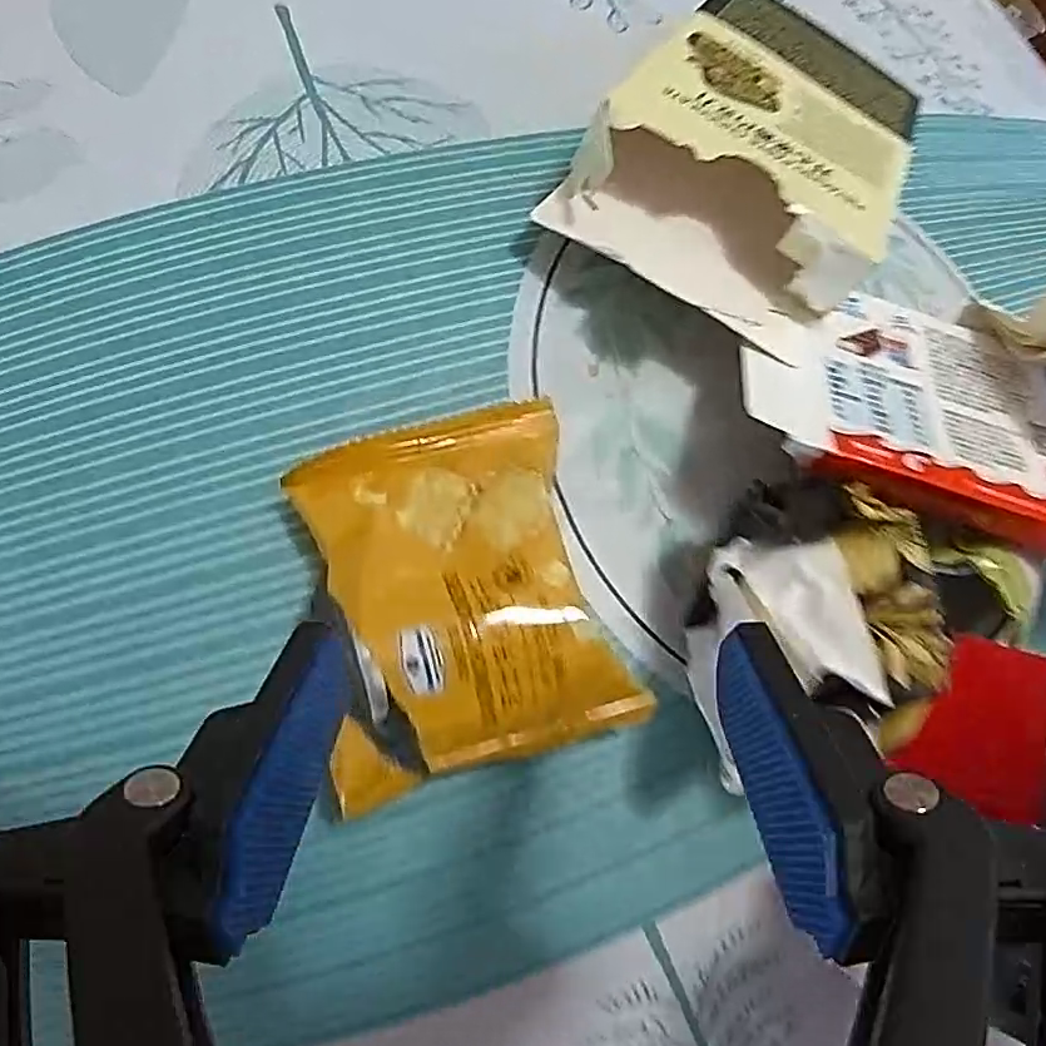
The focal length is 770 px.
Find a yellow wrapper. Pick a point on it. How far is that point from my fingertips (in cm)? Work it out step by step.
Where the fingertips would meet: pixel (518, 647), depth ≈ 13.1 cm
Yellow wrapper: pixel (486, 657), depth ≈ 15.7 cm
Forward = object depth − fingertip depth = 15.7 − 13.1 = 2.6 cm
Right of the fingertips ≈ -0.7 cm
Down from the fingertips ≈ 0.9 cm
Straight-line distance = √(forward² + right² + down²) = √(2.6² + (-0.7)² + 0.9²) = 2.8 cm
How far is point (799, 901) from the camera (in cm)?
7.3
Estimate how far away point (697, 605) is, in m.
0.186
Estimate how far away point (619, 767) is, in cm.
17.9
